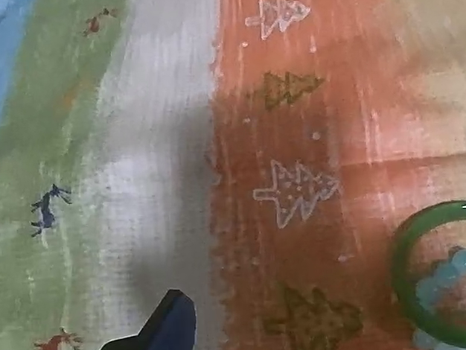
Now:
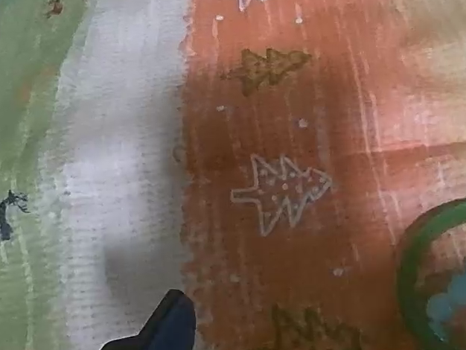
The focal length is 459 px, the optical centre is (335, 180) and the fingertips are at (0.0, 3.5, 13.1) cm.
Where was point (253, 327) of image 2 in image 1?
[268, 302]
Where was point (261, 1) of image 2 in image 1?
[280, 31]
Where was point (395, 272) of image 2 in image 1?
[390, 260]
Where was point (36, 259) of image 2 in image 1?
[76, 245]
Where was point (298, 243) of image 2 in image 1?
[308, 234]
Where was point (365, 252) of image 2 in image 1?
[365, 243]
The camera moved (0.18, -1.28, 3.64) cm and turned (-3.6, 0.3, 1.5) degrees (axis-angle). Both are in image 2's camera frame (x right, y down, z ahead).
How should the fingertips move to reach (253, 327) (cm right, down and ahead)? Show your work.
In image 1: (268, 302)
Lens distortion: small
Without the rotation = (268, 302) rotated by (3.6, -0.3, -1.5) degrees = (269, 273)
Shift in y = 273 - 327 = -54 px
Pixels from centre = 273 - 180 = 93 px
Depth = (focal length * move down - pixels from centre * move ahead) / shift = (459 * (-1.28) - 93 * 3.64) / (-54) = (-587.52 - 338.52) / (-54) = -926.04 / (-54) = 17.1 cm
Right of the camera: about -3.2 cm
Down from the camera: about 5.8 cm
From the fingertips = (right, down, depth) - fingertips = (-3.2, 5.8, 17.1) - (0.0, 3.5, 13.1) = (-3.2, 2.3, 4.0) cm
Between the fingers? no
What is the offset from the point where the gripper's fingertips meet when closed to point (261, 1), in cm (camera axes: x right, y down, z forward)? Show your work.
In image 1: (280, 31)
Lens distortion: too large to triangulate
Estimated depth: about 23.4 cm
Right of the camera: about -4.0 cm
Down from the camera: about -9.8 cm
From the fingertips = (right, down, depth) - fingertips = (-4.0, -9.8, 23.4) - (0.0, 3.5, 13.1) = (-4.0, -13.3, 10.3) cm
Between the fingers? no
